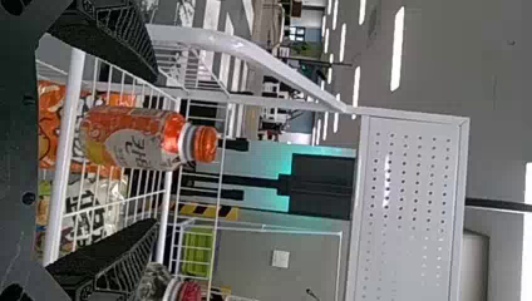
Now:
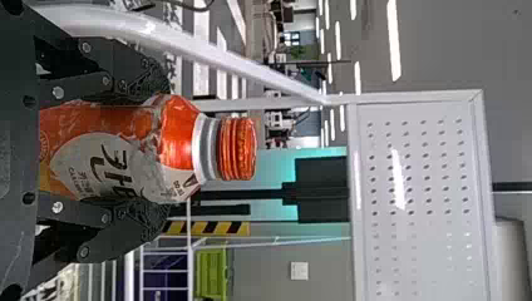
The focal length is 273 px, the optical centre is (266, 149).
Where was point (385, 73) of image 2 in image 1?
[384, 82]
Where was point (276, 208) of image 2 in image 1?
[270, 197]
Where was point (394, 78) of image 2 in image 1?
[392, 88]
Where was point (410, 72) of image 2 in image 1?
[408, 85]
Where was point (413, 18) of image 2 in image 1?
[418, 33]
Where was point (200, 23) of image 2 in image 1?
[211, 5]
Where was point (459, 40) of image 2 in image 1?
[458, 62]
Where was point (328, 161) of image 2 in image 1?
[322, 159]
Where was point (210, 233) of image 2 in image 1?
[199, 214]
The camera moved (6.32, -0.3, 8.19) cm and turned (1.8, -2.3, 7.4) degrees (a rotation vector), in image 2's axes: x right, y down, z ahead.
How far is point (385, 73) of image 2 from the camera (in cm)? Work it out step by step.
In image 1: (384, 82)
Lens distortion: small
Corrected for the turn = (384, 82) rotated by (-1.8, 2.3, -7.4) degrees = (387, 74)
Shift in x = 387 - 385 = 2 px, too small to triangulate
Depth by eye ≈ 445.7 cm
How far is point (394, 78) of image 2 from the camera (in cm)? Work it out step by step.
In image 1: (392, 88)
Lens distortion: small
Corrected for the turn = (392, 88) rotated by (-1.8, 2.3, -7.4) degrees = (396, 79)
Shift in x = 396 - 394 = 2 px, too small to triangulate
Depth by eye ≈ 401.5 cm
